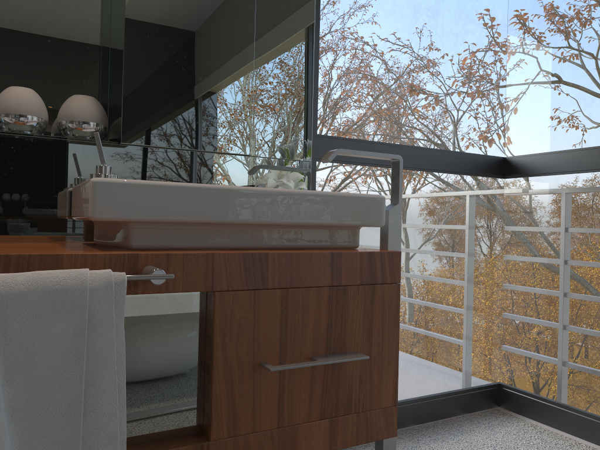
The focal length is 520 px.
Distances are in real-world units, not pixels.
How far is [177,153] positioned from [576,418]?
68.2 inches

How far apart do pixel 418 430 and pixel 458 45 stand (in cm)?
356

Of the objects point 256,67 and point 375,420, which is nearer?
point 375,420

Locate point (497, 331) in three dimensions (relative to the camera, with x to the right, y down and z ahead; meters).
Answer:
(13.37, 7.60, 35.23)

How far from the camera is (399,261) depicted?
1.35 m

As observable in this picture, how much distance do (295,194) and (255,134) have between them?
18.2 inches

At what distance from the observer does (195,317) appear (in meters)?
1.13

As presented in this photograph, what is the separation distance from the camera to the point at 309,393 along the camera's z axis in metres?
1.22

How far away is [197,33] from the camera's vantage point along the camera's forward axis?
1.54m

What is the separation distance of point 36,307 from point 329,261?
639 mm

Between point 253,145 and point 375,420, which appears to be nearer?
point 375,420

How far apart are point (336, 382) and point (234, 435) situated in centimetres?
27

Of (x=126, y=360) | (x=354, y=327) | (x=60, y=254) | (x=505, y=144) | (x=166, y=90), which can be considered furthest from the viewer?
(x=505, y=144)

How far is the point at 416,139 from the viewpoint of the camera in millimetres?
13787

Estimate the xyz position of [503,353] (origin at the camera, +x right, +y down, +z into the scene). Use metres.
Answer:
(13.91, 9.17, 35.61)

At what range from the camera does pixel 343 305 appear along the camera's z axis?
1264mm

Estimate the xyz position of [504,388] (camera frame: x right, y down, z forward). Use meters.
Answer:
(0.88, 0.72, 2.23)

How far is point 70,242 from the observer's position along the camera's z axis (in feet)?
4.56

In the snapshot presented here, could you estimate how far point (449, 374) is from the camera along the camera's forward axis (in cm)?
677

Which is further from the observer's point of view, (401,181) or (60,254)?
(401,181)

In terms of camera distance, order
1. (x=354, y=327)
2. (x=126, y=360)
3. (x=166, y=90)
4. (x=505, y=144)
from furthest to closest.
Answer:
(x=505, y=144)
(x=166, y=90)
(x=354, y=327)
(x=126, y=360)

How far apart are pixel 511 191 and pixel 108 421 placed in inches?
271

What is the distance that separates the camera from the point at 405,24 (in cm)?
446
